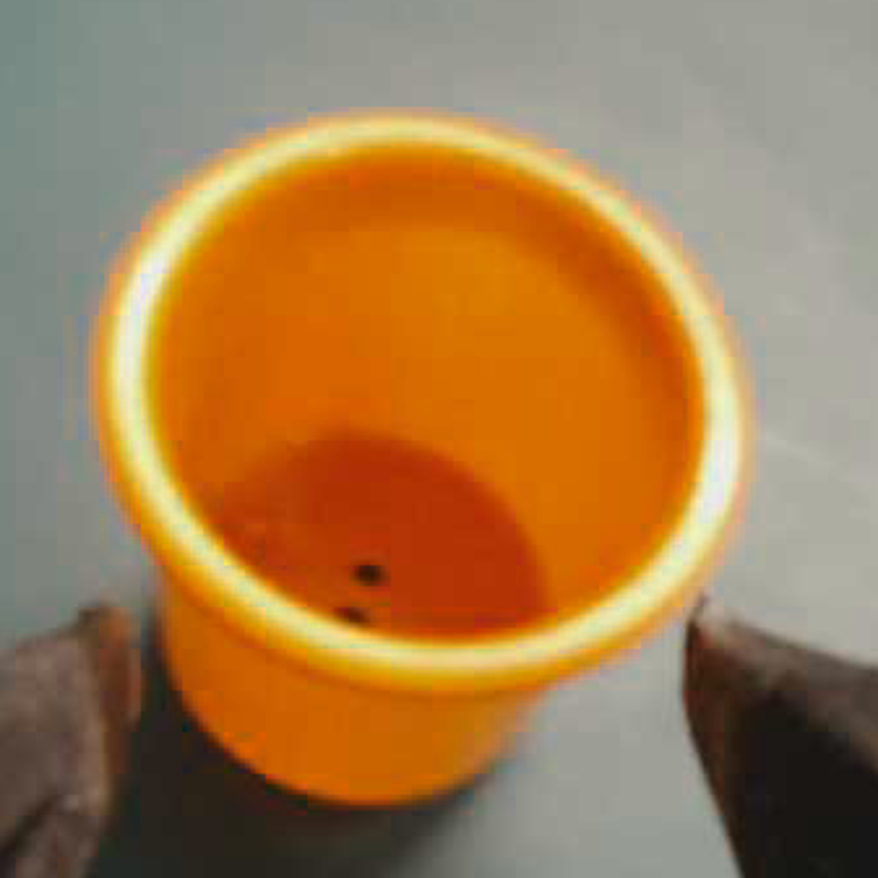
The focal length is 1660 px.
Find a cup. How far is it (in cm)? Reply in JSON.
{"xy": [423, 423], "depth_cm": 19.0}
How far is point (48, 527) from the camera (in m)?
0.204
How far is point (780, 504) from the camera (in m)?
0.216
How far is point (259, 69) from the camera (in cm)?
23.6
